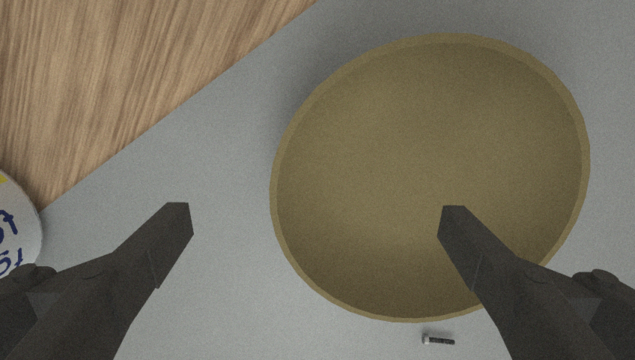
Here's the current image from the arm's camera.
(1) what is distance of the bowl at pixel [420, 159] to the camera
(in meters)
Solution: 0.136 meters.
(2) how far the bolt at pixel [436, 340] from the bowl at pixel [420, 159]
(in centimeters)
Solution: About 11.1 centimeters.
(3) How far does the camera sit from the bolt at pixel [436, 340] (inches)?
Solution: It's roughly 6.9 inches from the lens.
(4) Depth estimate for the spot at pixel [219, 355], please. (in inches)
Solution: The spot at pixel [219, 355] sits about 7.5 inches away.
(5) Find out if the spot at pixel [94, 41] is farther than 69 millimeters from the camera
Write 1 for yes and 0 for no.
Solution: 1
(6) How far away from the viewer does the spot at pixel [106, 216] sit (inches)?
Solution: Looks like 6.1 inches.
